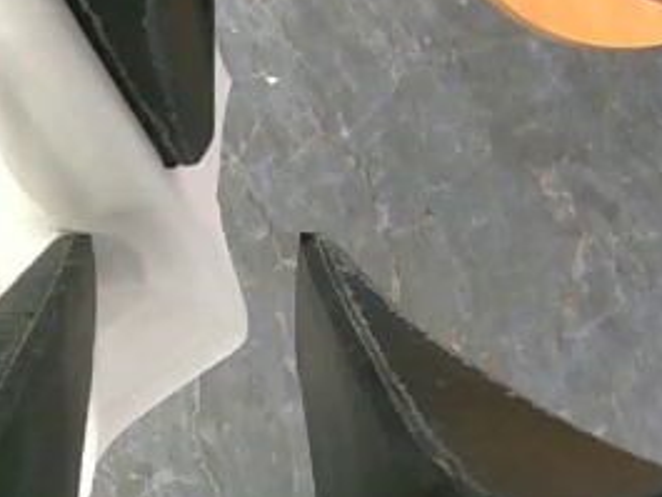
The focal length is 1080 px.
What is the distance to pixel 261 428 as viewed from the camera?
50.8cm

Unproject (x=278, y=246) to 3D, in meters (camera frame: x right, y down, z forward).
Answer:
(-0.026, -0.002, 0.502)

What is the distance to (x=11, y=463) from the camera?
0.277 feet

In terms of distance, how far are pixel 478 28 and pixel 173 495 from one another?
25.8 cm

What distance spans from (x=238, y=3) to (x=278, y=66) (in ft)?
0.113

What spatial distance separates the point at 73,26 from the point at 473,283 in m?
0.396

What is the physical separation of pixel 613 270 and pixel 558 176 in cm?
5.0

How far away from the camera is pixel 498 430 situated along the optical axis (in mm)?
85

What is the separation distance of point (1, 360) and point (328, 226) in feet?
1.336

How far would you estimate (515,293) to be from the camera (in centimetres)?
51.4

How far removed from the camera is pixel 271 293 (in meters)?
0.503

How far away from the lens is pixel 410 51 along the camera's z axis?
500mm

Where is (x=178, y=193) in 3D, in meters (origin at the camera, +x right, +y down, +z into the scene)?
(-0.025, -0.009, 0.171)

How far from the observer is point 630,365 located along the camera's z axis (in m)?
0.522

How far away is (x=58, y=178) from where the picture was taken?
5.59 inches

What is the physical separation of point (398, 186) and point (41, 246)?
370 mm

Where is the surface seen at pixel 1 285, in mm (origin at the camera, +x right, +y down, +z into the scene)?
(-45, 5, 145)

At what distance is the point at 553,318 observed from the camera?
20.33 inches
